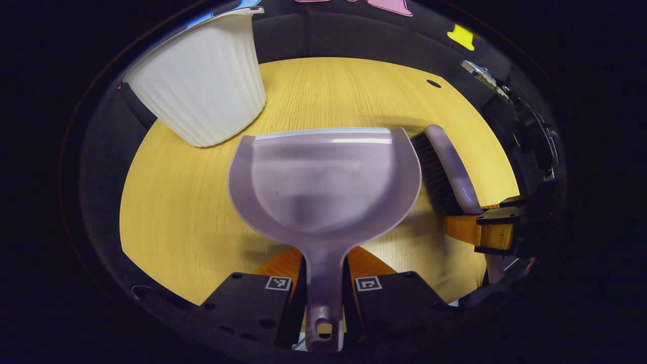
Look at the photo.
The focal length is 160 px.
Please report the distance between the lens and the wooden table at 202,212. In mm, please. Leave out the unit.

165

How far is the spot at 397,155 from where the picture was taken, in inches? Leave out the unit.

6

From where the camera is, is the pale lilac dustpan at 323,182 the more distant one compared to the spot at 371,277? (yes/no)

Yes

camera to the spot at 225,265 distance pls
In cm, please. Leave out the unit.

14

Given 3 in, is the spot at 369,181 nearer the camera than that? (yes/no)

No

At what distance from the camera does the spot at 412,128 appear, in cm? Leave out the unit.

21

